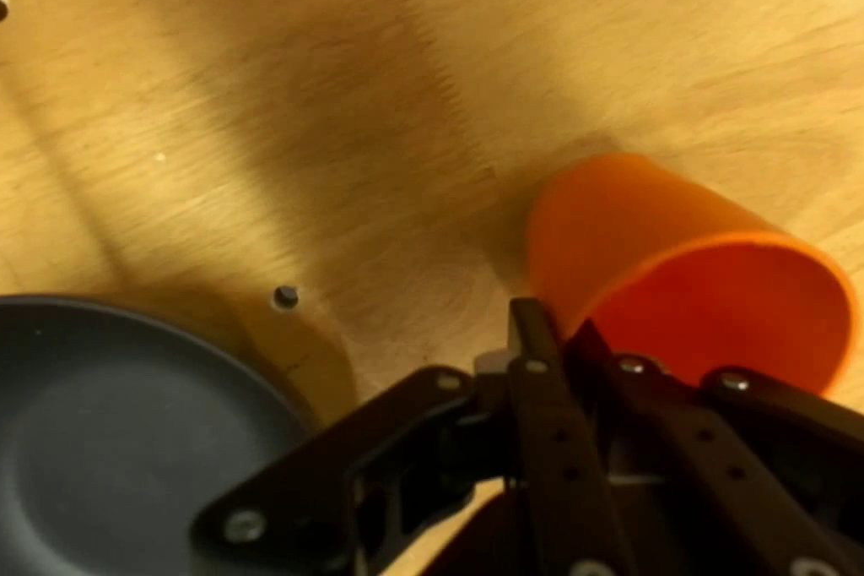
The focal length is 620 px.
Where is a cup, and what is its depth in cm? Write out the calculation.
Location: (646, 209)
Endpoints: (529, 219), (853, 339)
Apparent size = sqrt((853 - 529)^2 + (339 - 219)^2) = 346 px
Actual size: about 10.1 cm
Depth = focal length * actual size / apparent size = 620 * 10.1 / 346 = 18.1 cm
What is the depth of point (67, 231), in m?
0.22
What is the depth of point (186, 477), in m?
0.23
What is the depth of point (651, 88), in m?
0.22
